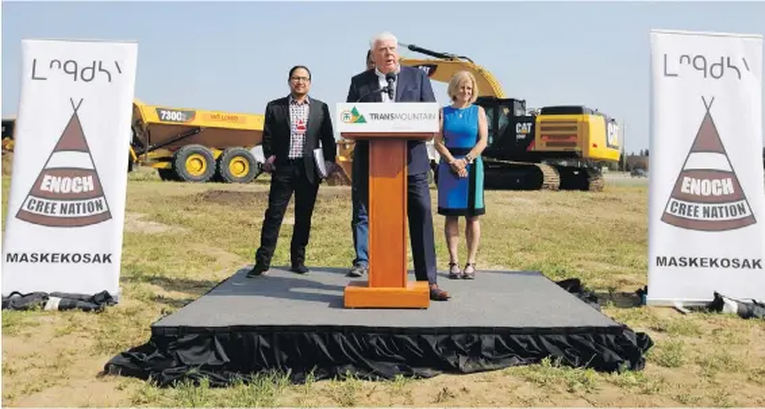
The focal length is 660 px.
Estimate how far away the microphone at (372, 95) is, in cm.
408.6
